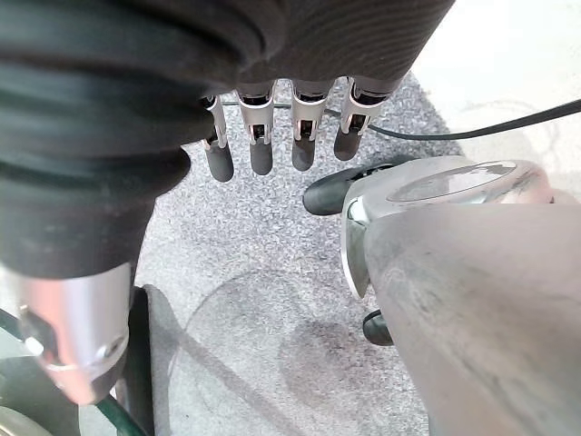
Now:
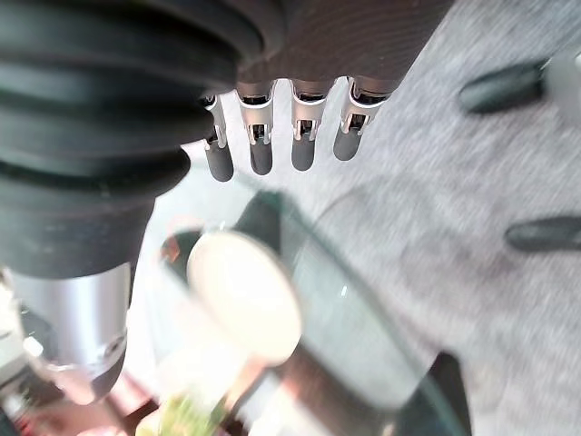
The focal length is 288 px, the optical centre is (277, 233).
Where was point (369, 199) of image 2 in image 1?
[239, 294]
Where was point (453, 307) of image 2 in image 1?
[335, 406]
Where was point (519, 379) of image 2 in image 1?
out of view
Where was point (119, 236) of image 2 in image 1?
on the gripper
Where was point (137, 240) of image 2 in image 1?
on the gripper
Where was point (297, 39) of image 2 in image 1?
on the gripper
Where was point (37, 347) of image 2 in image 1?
on the gripper
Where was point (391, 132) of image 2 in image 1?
[252, 227]
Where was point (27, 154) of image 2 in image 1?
on the gripper
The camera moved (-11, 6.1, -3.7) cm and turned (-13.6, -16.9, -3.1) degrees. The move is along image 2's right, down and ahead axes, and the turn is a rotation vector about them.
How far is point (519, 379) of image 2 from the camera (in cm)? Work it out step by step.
Same point in image 1: out of view, so can't triangulate
Estimated depth ~ 65.6 cm
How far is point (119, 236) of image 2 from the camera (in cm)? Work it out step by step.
Same point in image 1: it moves with the camera, so can't triangulate
Estimated depth ~ 6.2 cm
